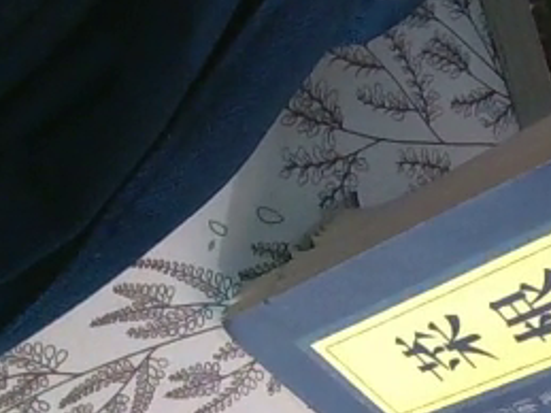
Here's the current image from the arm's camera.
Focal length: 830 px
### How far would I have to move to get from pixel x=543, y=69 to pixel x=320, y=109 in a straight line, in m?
The distance is about 0.067m.

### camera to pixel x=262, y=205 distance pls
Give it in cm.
Looks like 18.9cm.

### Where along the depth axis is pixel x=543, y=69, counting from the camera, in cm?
Somewhere near 22.0cm.

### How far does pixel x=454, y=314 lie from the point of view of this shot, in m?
Close to 0.157m.

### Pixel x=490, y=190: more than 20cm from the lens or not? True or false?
false

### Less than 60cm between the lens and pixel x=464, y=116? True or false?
true

